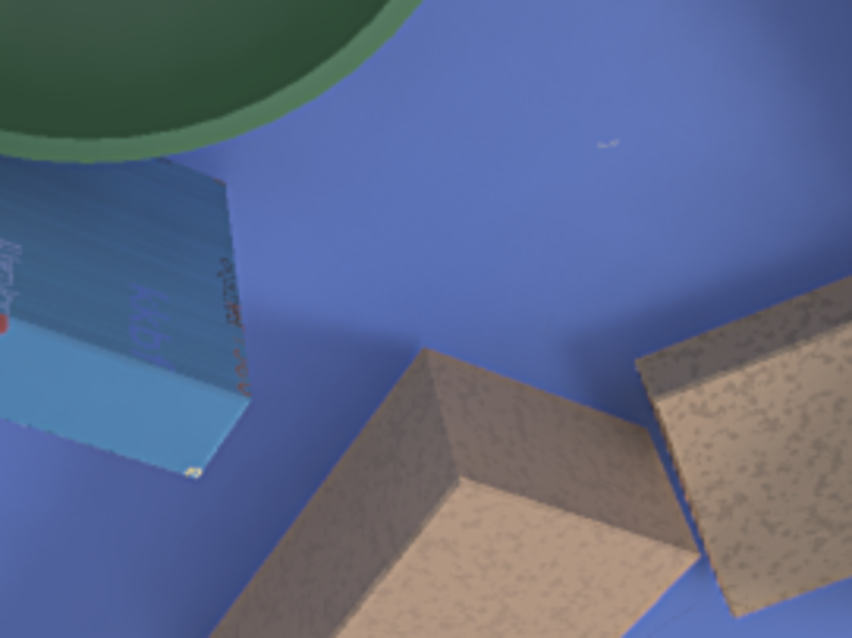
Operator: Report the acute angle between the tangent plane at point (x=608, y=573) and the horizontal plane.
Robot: 0°
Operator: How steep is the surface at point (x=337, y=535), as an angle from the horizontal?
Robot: 90°
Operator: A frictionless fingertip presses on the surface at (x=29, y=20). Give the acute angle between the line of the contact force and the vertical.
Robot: 48°
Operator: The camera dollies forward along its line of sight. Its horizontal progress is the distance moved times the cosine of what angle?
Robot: 50°
